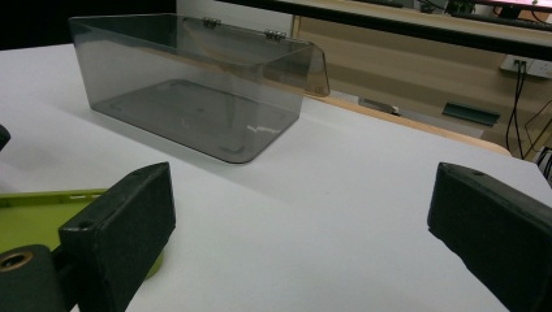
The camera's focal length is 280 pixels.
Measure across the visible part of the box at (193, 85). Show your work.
True size ≈ 25.1 cm
Opposite edges: (79, 63), (299, 106)
Apparent size = sqrt((299 - 79)^2 + (106 - 63)^2) = 224 px
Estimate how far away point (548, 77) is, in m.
1.054
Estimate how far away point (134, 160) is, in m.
0.261
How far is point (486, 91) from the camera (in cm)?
119.1
